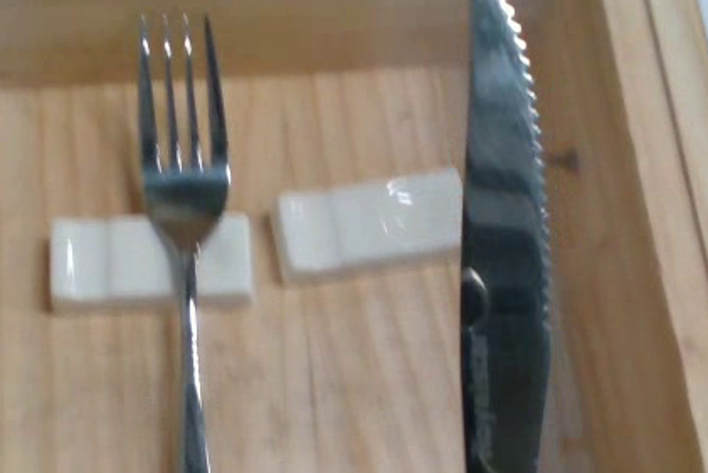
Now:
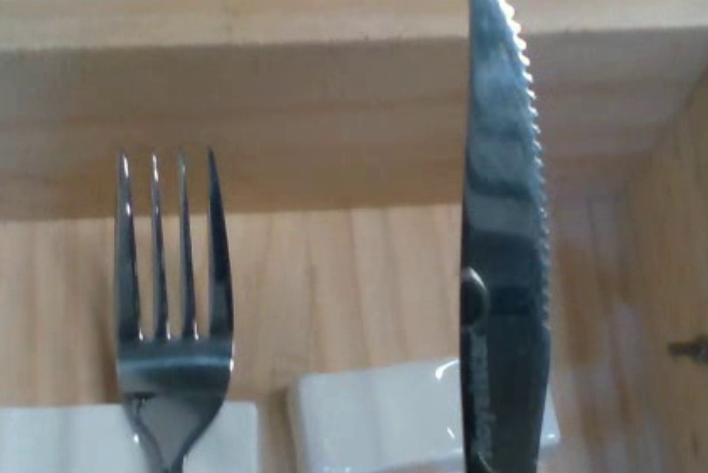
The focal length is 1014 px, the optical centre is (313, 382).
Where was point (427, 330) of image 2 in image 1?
[376, 165]
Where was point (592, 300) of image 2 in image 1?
hidden
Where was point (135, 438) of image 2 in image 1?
[158, 242]
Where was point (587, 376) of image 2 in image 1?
hidden
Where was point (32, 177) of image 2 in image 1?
[71, 49]
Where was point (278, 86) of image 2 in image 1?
out of view
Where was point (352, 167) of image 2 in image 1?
[315, 36]
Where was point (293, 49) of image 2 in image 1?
out of view
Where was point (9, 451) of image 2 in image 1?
[66, 255]
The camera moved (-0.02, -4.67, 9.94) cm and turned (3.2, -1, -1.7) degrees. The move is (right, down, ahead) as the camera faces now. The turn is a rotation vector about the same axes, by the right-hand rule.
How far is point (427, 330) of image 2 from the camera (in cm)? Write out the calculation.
Same point in image 1: (376, 165)
Lens distortion: small
With the camera's turn undone = (376, 165) rotated by (-3.2, 1, 1.7) degrees = (399, 226)
Disparity in y = 226 - 330 = -104 px
Pixels from centre = 226 - 382 = -156 px
Depth = (focal length * move down - pixels from centre * move ahead) / disparity = (1014 * (-4.67) - (-156) * 9.94) / (-104) = (-4735.38 - (-1550.64)) / (-104) = -3184.74 / (-104) = 30.6 cm
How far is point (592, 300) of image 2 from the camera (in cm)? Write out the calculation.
Same point in image 1: hidden, so can't triangulate
Depth: about 31.3 cm
